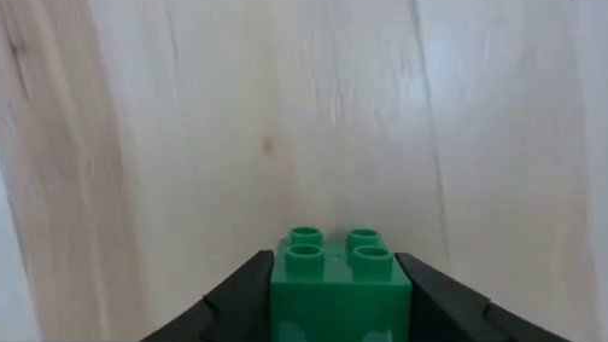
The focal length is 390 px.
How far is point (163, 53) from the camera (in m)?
0.12
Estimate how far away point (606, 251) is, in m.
0.12
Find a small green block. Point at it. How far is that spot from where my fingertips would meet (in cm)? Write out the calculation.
Where the fingertips would meet: pixel (334, 268), depth ≈ 10.9 cm
Small green block: pixel (342, 301), depth ≈ 8.6 cm
Ahead = object depth − fingertip depth = 8.6 − 10.9 = -2.3 cm
Right of the fingertips ≈ -0.1 cm
Down from the fingertips ≈ 0.4 cm
Straight-line distance = √(ahead² + right² + down²) = √((-2.3)² + (-0.1)² + 0.4²) = 2.3 cm
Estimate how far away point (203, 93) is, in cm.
11.8
